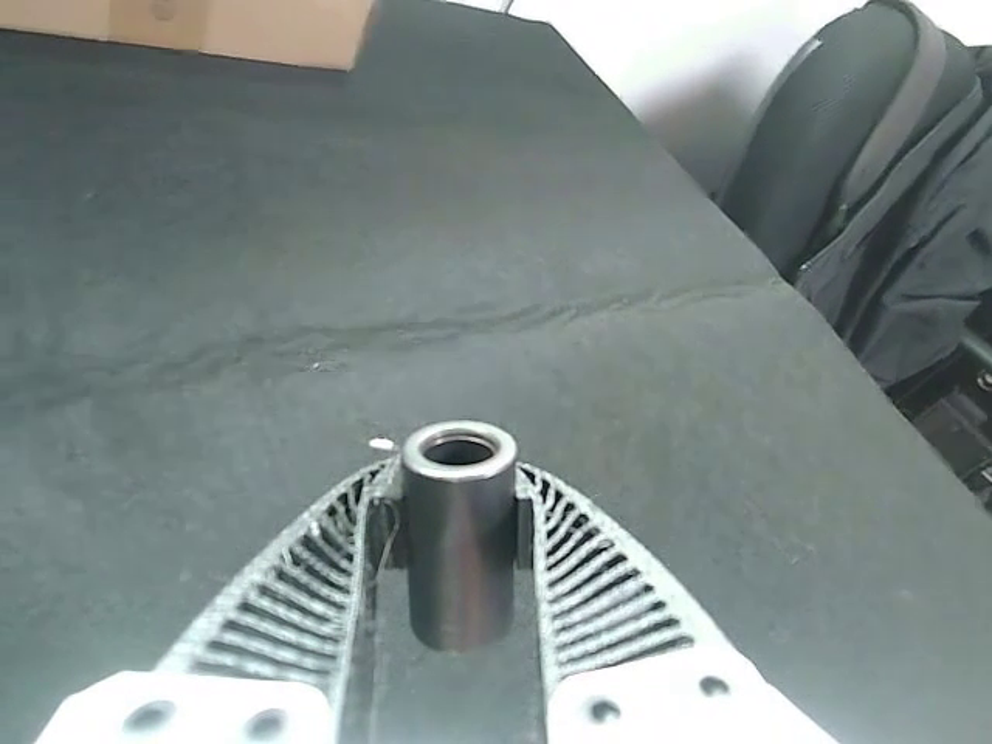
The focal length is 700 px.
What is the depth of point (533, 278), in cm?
37.2
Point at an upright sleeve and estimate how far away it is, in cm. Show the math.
Pixel: (458, 535)
Edges: (458, 420), (458, 650)
Size in the image = 650 - 420 = 230 px
True size ≈ 4.1 cm
Distance from the camera = focal length · true size / size in the image = 700 · 4.1 / 230 = 12.5 cm
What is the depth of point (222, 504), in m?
0.22
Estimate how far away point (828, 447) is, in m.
0.38
